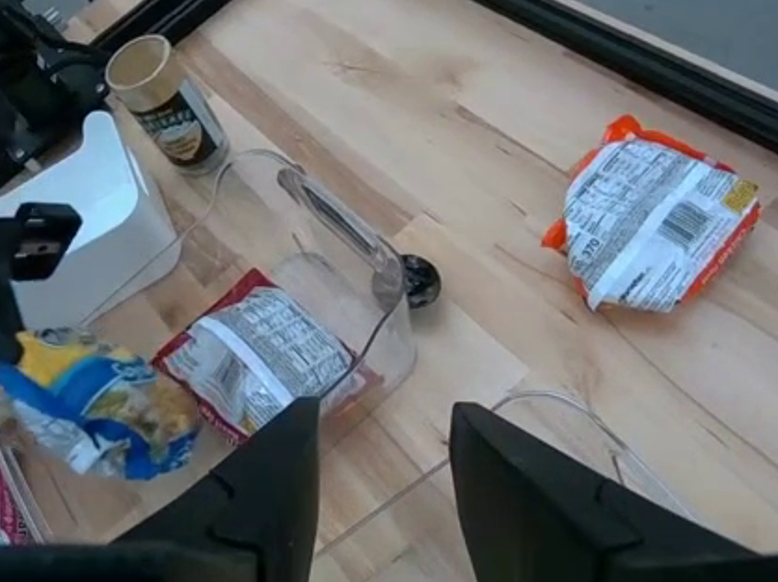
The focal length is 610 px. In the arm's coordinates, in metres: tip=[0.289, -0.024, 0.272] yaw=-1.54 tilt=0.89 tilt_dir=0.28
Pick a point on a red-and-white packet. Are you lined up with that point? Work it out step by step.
Red-and-white packet: pixel (259, 350)
Going straight down, the gripper lands at: (497, 576)
Gap right in the image ≈ -0.133 m
Gap up in the image ≈ 0.138 m
Image right, in the arm's axes = (cos(yaw), sin(yaw)) = (cos(-1.54), sin(-1.54)) = (0.031, -1.000)
Image up, in the arm's axes = (-sin(yaw), cos(yaw)) = (1.000, 0.031)
Move = gap right · image right + gap up · image up = -0.133 · (0.031, -1.000) + 0.138 · (1.000, 0.031) = (0.134, 0.137) m
Goal = tip + move = (0.289, -0.024) + (0.134, 0.137) = (0.423, 0.113) m
Distance to move = √(0.134² + 0.137²) = 0.192 m
Lined up (within 0.02 m)? 0.192 ≥ 0.02, so no
